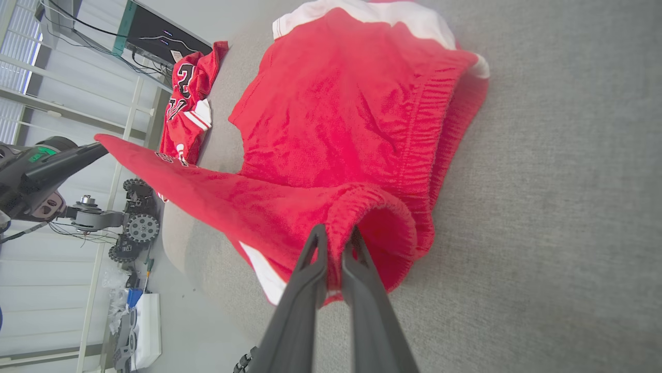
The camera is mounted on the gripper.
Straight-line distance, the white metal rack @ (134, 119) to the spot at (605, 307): 8.7 feet.
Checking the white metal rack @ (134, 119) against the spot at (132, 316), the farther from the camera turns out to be the white metal rack @ (134, 119).
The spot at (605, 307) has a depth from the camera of 0.3 feet.
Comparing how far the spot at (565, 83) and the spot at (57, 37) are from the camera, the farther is the spot at (57, 37).
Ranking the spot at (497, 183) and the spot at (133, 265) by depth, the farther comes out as the spot at (133, 265).
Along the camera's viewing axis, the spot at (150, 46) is 4.1 feet out.
